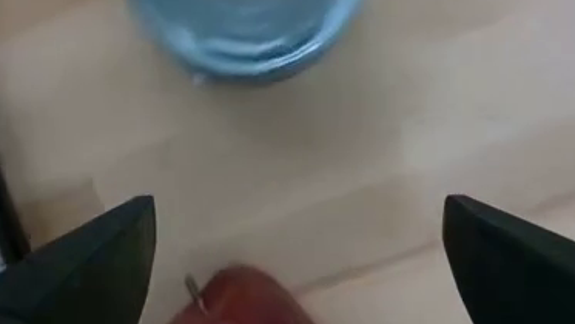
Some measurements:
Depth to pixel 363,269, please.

21.3 cm

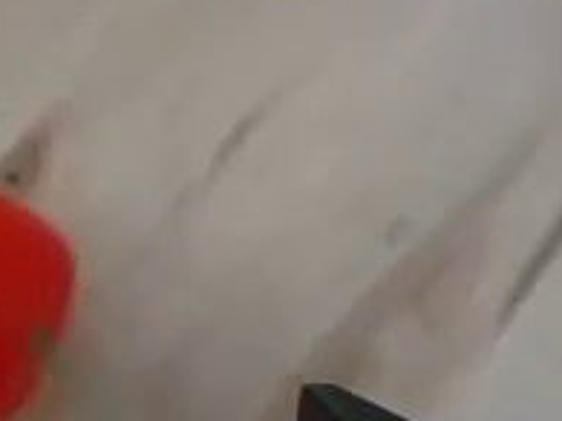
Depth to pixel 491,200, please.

18.1 cm

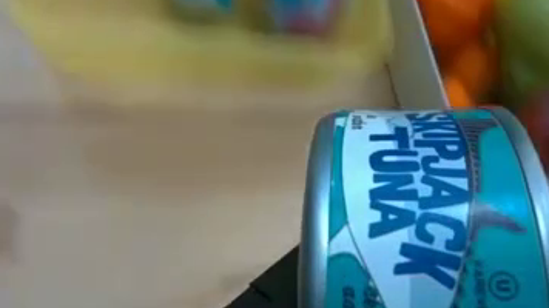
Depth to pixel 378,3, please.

27.7 cm

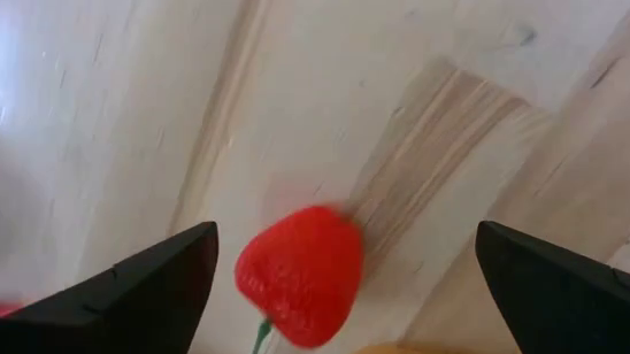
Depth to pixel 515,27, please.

10.5 cm

